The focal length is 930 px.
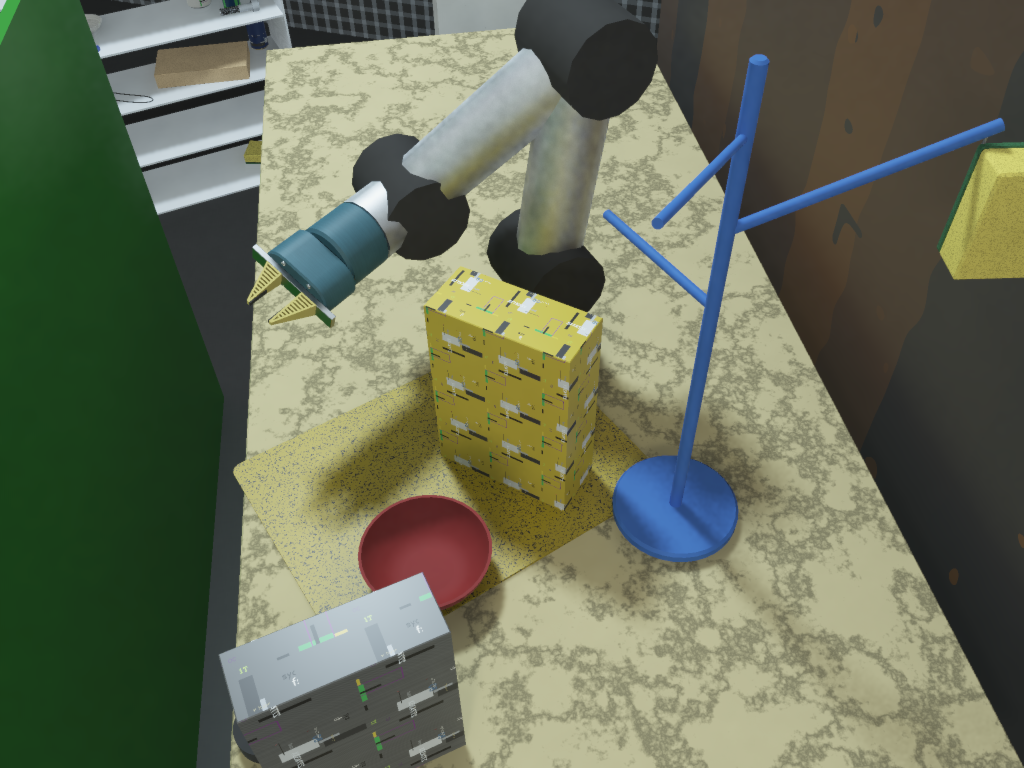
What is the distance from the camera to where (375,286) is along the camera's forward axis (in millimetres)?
1236

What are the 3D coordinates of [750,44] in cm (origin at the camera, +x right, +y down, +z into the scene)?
(34.3, -48.8, 134.2)

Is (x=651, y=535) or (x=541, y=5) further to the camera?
(x=651, y=535)

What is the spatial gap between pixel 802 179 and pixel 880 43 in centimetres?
25.2

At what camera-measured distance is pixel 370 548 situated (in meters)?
0.923

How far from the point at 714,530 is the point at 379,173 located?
0.502 metres

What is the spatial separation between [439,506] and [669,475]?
247 mm

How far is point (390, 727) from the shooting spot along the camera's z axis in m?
0.731

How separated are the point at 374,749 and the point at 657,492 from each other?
1.295ft

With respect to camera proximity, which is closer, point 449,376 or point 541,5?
point 541,5

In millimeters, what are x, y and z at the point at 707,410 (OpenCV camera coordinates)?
(226, 31, 1079)

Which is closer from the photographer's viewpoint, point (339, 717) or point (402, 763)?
point (339, 717)

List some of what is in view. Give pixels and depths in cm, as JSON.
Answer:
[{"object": "bowl", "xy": [427, 547], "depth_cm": 95.1}]

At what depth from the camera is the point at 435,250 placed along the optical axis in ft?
3.274

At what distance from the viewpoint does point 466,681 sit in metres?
0.860

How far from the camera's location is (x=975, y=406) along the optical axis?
900 mm

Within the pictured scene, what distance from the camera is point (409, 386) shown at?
110.8 centimetres

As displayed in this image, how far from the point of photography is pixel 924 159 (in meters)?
0.665
